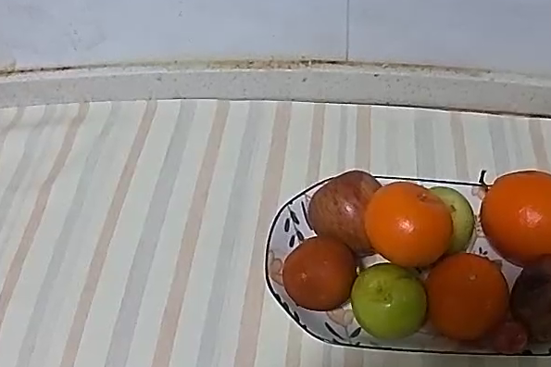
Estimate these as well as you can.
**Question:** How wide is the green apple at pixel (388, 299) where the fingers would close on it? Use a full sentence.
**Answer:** The green apple at pixel (388, 299) is approximately 5.1 cm in width.

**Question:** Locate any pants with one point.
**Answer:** This photo doesn't show any pants.

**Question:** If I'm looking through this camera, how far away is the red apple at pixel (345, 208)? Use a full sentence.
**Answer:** In camera coordinates, the red apple at pixel (345, 208) has a depth of 41.3 cm.

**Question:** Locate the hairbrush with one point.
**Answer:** I can't find the hairbrush in this picture.

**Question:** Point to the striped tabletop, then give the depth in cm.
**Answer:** (118, 269), 47.3 cm

